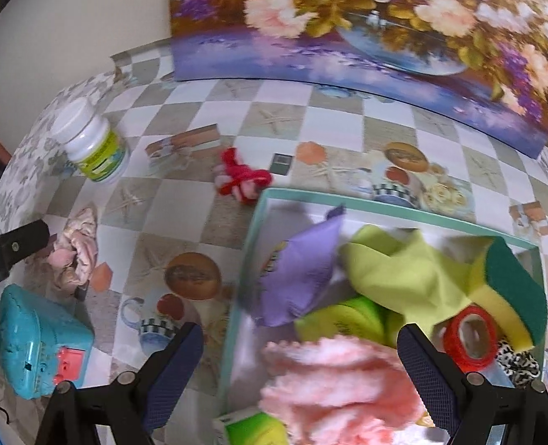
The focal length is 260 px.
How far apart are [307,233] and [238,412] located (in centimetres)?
12.7

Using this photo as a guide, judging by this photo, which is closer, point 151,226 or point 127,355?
point 127,355

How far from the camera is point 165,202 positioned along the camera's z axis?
237 millimetres

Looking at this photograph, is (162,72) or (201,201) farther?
(162,72)

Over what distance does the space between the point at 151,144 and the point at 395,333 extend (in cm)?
31.3

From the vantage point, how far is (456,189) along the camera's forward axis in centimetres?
22.2

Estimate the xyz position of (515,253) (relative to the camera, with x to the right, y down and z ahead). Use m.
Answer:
(0.254, 0.023, 0.178)

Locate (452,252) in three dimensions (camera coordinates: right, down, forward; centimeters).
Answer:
(16.3, 2.4, 19.1)

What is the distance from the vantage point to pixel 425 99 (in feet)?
0.877

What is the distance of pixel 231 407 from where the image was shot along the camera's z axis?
15.5cm

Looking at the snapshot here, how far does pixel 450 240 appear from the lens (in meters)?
0.194

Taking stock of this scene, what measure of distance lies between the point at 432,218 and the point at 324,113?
0.553ft

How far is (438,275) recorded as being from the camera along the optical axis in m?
0.158

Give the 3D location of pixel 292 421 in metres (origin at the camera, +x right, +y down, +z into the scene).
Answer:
(0.009, 0.128, 0.128)

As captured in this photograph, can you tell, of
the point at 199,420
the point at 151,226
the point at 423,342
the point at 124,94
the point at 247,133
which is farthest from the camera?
the point at 124,94

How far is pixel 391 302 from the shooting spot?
0.444 ft

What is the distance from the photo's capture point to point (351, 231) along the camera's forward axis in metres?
0.205

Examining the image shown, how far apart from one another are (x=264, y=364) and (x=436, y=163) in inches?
10.43

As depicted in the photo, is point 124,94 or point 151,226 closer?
point 151,226

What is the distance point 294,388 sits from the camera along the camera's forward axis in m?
0.126

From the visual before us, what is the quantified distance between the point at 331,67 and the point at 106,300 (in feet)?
1.189

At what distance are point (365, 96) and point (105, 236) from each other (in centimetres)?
34.7

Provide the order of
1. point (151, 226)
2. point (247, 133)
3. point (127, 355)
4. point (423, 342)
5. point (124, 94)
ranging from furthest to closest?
point (124, 94)
point (247, 133)
point (151, 226)
point (127, 355)
point (423, 342)
